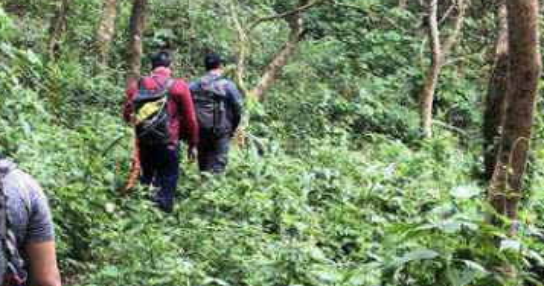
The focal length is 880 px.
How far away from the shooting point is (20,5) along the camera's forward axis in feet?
57.3

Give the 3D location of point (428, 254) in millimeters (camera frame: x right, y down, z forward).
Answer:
(720, 520, 4174)

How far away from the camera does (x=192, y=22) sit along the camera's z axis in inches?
758

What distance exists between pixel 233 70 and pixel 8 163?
527 inches

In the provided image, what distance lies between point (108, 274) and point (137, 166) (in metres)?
2.36

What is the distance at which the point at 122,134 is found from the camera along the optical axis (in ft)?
31.3

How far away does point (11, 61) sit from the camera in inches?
372

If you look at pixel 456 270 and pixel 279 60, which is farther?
pixel 279 60

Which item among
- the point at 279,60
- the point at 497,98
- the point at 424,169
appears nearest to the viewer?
the point at 497,98

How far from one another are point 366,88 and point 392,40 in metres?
3.81

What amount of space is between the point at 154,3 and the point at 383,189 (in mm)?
12169

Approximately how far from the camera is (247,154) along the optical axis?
1096cm

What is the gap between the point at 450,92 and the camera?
22540mm

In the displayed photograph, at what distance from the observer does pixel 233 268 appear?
22.8ft

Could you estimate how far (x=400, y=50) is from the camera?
25126 millimetres

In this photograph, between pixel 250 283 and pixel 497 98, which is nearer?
pixel 250 283

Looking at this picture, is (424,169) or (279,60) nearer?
(424,169)

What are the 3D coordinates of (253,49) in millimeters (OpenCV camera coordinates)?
(-417, -2048, 19474)

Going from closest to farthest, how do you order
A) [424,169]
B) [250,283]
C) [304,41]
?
[250,283]
[424,169]
[304,41]

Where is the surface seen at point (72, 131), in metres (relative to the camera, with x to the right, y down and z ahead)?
(-2.40, -0.14, 10.48)

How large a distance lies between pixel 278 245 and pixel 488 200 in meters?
1.73

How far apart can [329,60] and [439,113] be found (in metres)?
3.30

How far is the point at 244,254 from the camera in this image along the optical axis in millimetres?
7097
